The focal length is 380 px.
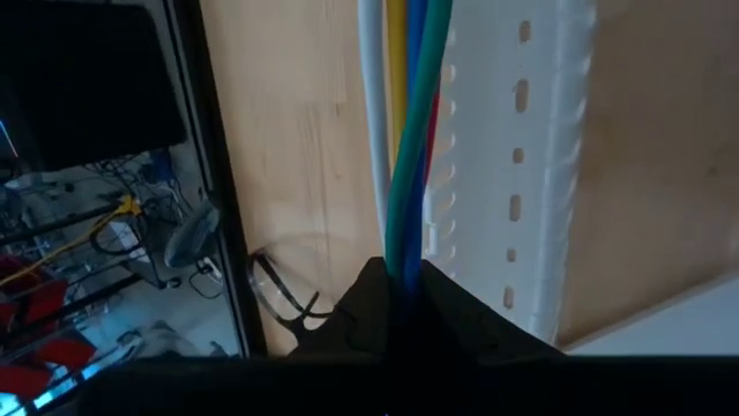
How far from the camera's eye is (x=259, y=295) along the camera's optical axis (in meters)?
0.34

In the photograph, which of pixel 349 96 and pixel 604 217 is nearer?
pixel 604 217

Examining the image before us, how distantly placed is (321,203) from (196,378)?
0.22 metres

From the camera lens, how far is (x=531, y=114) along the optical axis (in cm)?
15.9

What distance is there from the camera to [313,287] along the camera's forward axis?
11.65 inches

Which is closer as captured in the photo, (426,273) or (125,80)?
(426,273)

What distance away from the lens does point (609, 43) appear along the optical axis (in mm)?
136

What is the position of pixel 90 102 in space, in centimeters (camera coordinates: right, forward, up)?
(-113.9, 149.5, 44.1)

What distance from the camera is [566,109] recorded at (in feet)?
0.50

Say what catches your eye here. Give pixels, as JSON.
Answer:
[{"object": "cables", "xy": [410, 130]}]

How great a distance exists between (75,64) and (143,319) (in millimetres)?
1716

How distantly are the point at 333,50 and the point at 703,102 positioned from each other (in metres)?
0.17

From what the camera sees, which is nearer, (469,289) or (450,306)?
(450,306)

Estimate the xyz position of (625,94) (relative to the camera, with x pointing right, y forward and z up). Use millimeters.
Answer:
(94, 138, 44)

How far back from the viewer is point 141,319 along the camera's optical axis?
2.51m

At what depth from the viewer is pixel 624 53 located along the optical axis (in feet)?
0.44

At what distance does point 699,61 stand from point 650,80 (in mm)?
13

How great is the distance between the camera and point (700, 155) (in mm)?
132
